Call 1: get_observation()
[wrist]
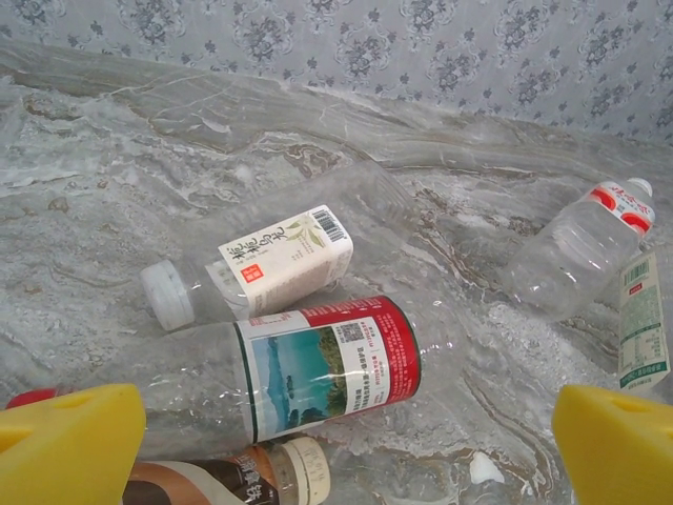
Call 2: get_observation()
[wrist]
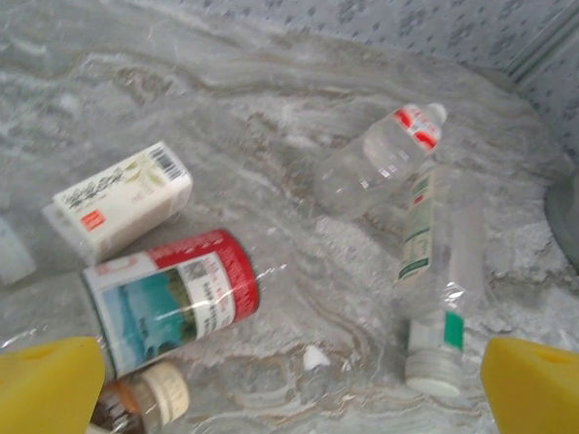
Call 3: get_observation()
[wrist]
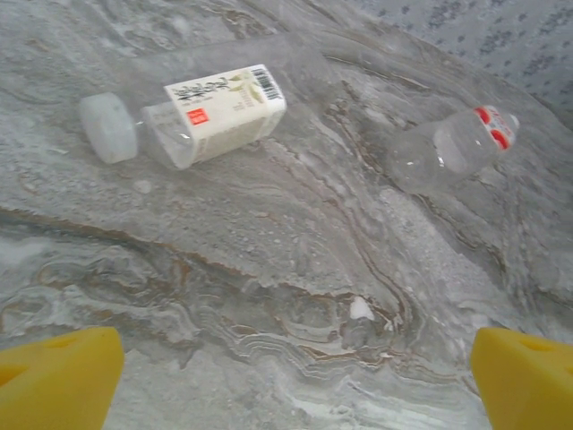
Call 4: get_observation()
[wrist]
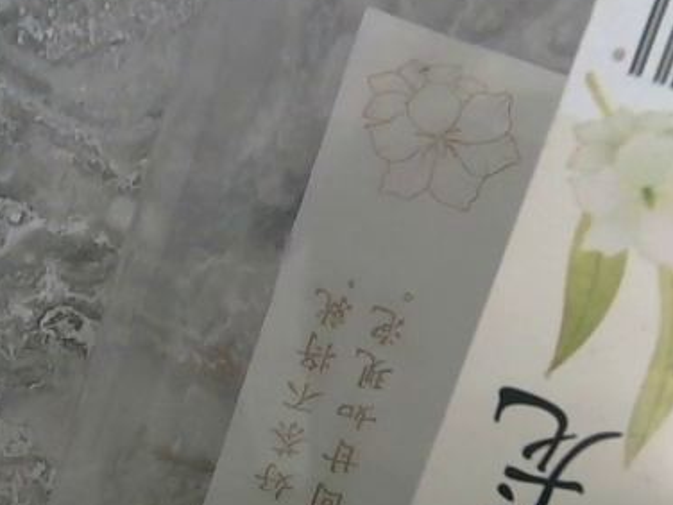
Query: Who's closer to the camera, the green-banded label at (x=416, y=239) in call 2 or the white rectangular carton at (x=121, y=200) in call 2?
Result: the white rectangular carton
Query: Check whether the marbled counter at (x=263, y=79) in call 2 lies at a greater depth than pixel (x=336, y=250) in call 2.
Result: yes
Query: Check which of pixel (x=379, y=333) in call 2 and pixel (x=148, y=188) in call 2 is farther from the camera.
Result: pixel (x=379, y=333) in call 2
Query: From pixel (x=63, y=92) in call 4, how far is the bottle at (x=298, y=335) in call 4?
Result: around 0.052 m
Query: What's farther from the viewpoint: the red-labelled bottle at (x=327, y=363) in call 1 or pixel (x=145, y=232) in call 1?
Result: pixel (x=145, y=232) in call 1
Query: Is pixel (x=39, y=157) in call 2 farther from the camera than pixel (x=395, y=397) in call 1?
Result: yes
